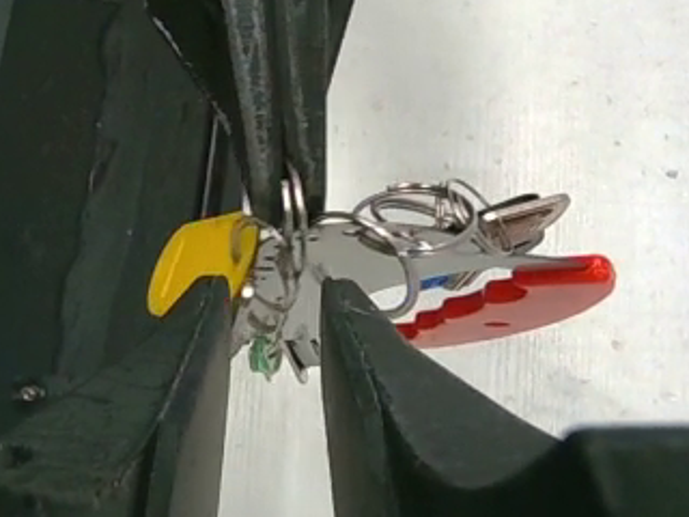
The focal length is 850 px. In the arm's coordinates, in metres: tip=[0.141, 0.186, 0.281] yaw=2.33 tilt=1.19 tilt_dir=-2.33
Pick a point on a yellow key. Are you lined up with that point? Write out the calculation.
Yellow key: pixel (218, 246)
Where the gripper would land if lowered straight down: (280, 309)
Offset right in the image ~ -0.012 m
Offset up in the image ~ 0.012 m
Image right, in the arm's axes = (cos(yaw), sin(yaw)) = (cos(2.33), sin(2.33)) = (-0.688, 0.725)
Image up, in the arm's axes = (-sin(yaw), cos(yaw)) = (-0.725, -0.688)
Move = offset right * image right + offset up * image up = -0.012 * (-0.688, 0.725) + 0.012 * (-0.725, -0.688) = (0.000, -0.017) m
New position = tip + move = (0.141, 0.186) + (0.000, -0.017) = (0.141, 0.169) m
Length of the move = sqrt(0.000**2 + (-0.017)**2) = 0.017 m
Lined up (within 0.02 m)? 0.017 < 0.02, so yes
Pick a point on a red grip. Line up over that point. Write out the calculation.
Red grip: pixel (530, 300)
Where the gripper would land if lowered straight down: (280, 309)
Offset right in the image ~ 0.049 m
Offset up in the image ~ 0.006 m
Image right, in the arm's axes = (cos(yaw), sin(yaw)) = (cos(2.33), sin(2.33)) = (-0.688, 0.725)
Image up, in the arm's axes = (-sin(yaw), cos(yaw)) = (-0.725, -0.688)
Move = offset right * image right + offset up * image up = 0.049 * (-0.688, 0.725) + 0.006 * (-0.725, -0.688) = (-0.038, 0.031) m
New position = tip + move = (0.141, 0.186) + (-0.038, 0.031) = (0.103, 0.217) m
Length of the move = sqrt((-0.038)**2 + 0.031**2) = 0.049 m
Lined up already (within 0.02 m)? 0.049 >= 0.02, so no
